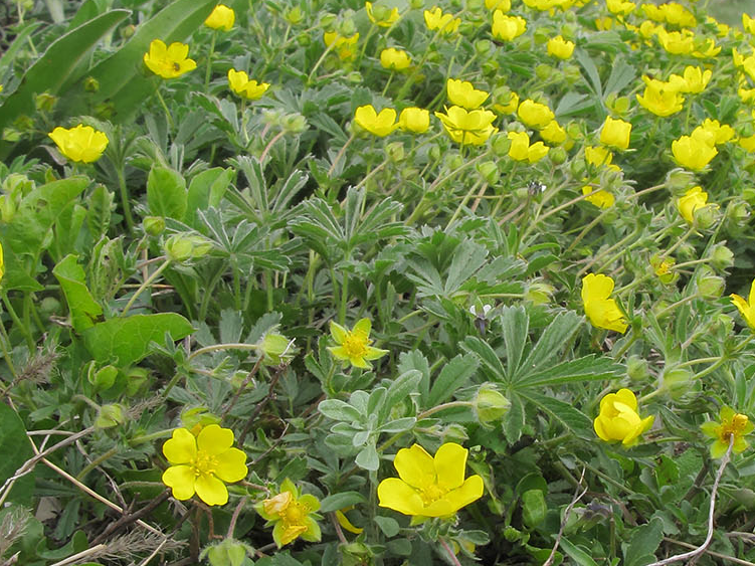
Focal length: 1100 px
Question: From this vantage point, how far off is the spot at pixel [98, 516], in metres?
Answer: Approx. 0.253 metres

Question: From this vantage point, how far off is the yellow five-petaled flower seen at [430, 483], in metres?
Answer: Approx. 0.230 metres

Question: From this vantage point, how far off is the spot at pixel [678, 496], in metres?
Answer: Approx. 0.270 metres

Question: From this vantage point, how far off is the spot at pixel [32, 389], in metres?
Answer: Approx. 0.259 metres

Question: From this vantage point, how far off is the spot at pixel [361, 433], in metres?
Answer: Approx. 0.226 metres

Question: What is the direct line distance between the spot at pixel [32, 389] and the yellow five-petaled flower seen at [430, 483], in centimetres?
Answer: Approx. 10.2 centimetres

